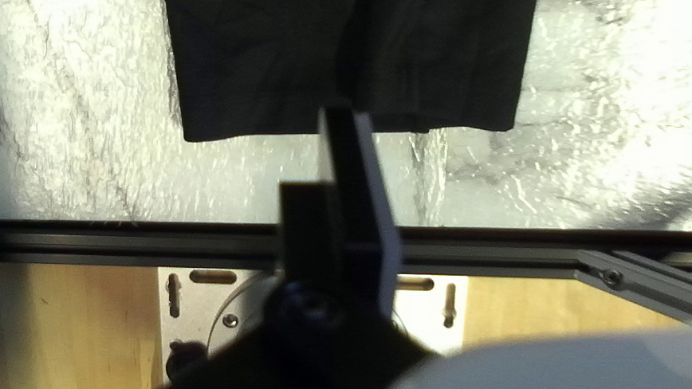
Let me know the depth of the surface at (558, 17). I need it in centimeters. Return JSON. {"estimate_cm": 47.2}
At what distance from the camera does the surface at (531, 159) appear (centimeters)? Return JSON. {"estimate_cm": 50.2}
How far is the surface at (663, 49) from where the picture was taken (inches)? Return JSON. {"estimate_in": 18.9}
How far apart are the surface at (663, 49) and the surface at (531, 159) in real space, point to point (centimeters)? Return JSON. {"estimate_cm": 8.8}
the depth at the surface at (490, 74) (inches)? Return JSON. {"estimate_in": 18.7}
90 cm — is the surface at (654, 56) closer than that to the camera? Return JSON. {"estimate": true}
